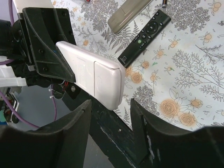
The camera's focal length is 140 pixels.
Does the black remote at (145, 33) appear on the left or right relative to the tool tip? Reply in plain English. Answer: In this image, the black remote at (145, 33) sits on the gripper's right.
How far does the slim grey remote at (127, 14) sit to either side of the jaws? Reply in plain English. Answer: Laterally, the slim grey remote at (127, 14) lies away from the gripper tips by 40 millimeters right.
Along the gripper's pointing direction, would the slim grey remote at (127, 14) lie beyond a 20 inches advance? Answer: no
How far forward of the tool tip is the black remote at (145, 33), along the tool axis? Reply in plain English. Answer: For the fingertips to be even with the black remote at (145, 33), the arm must advance 223 millimeters.
